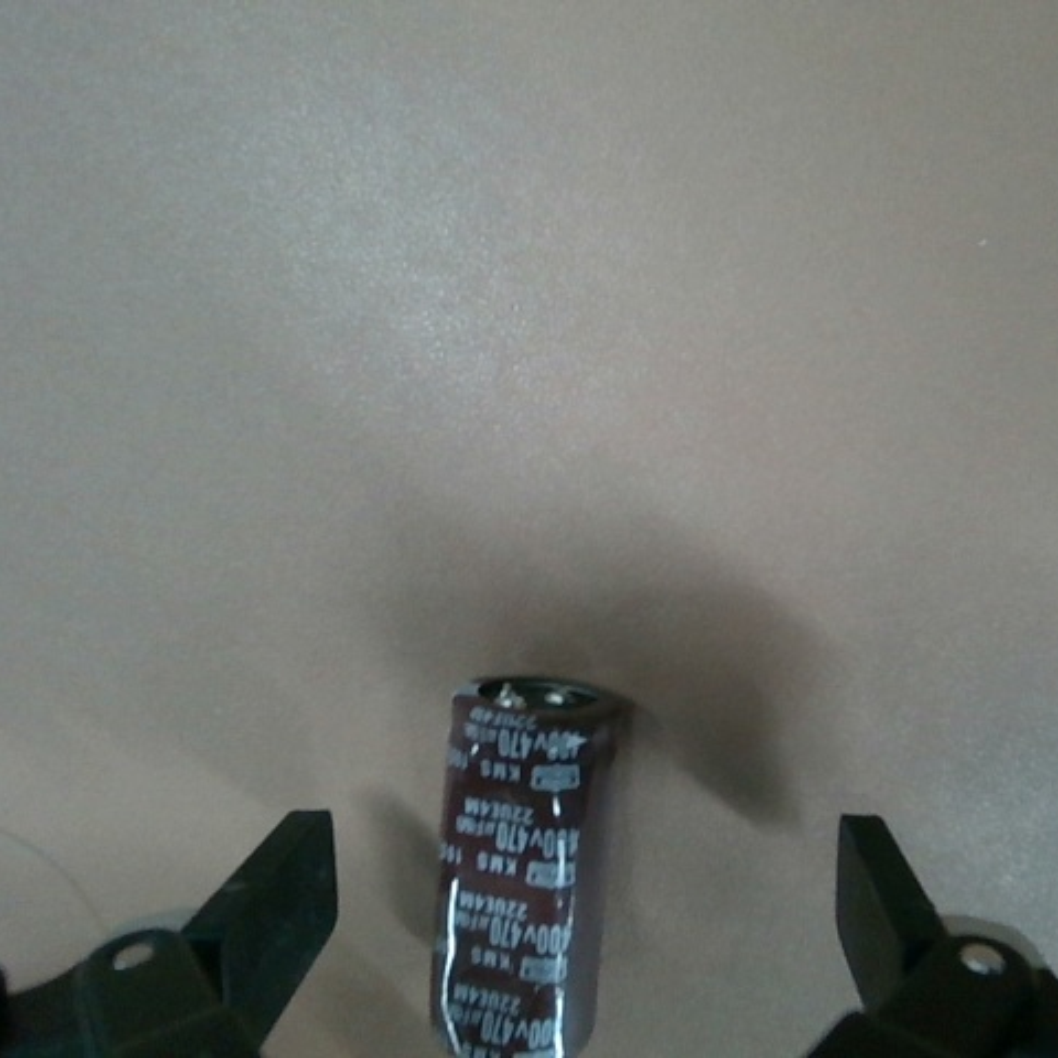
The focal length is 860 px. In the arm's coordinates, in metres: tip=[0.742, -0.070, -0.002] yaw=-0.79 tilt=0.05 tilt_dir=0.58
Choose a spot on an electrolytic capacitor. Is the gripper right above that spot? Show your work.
Electrolytic capacitor: pixel (519, 860)
Going straight down, the gripper lands at: (586, 861)
Offset right in the image: about -0.010 m
Offset up in the image: about 0.010 m
Image right, in the arm's axes = (cos(yaw), sin(yaw)) = (cos(-0.79), sin(-0.79)) = (0.704, -0.710)
Image up, in the arm's axes = (-sin(yaw), cos(yaw)) = (0.710, 0.704)
Move = offset right * image right + offset up * image up = -0.010 * (0.704, -0.710) + 0.010 * (0.710, 0.704) = (0.000, 0.014) m
New position = tip + move = (0.742, -0.070) + (0.000, 0.014) = (0.742, -0.056) m
Length of the move = sqrt(0.000^2 + 0.014^2) = 0.014 m
Lined up (within 0.02 m)? 0.014 < 0.02, so yes
